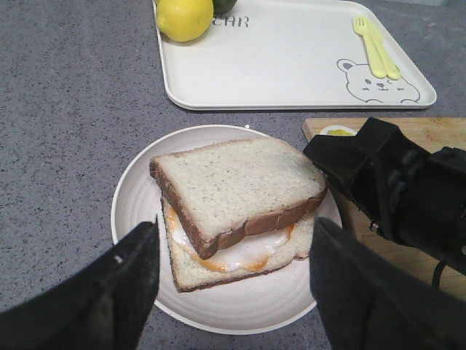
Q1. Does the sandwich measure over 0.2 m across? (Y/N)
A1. N.

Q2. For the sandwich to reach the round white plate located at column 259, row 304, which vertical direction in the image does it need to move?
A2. Down.

